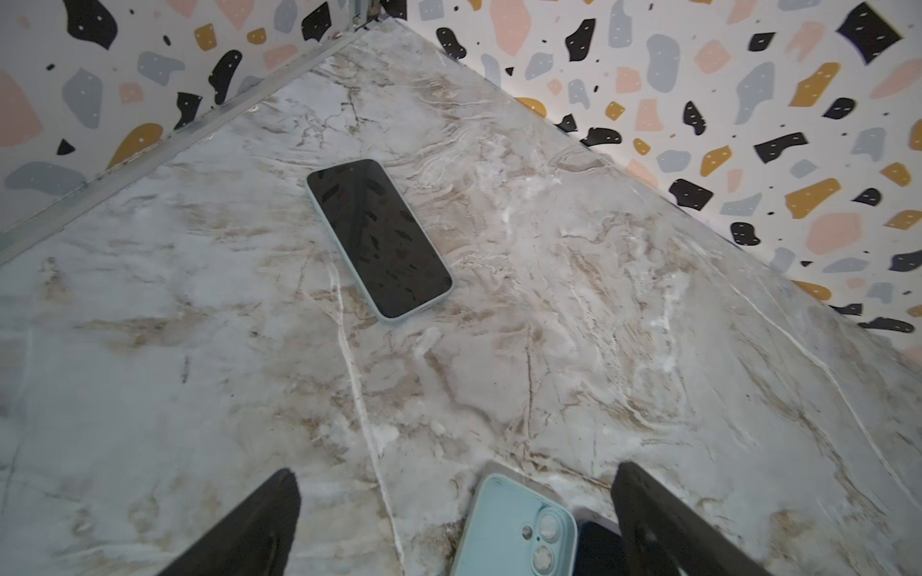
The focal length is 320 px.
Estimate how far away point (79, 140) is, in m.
0.263
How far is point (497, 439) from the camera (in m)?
0.245
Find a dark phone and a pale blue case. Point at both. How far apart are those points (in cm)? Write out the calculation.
Dark phone: at (392, 255), depth: about 27.5 cm
Pale blue case: at (494, 548), depth: about 21.4 cm
Gap across the image: about 20.7 cm
Depth gap = 27.5 - 21.4 = 6.1 cm
Distance = sqrt(gap across the image^2 + depth gap^2) = sqrt(20.7^2 + 6.1^2) = 21.6 cm
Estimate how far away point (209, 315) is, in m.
0.224
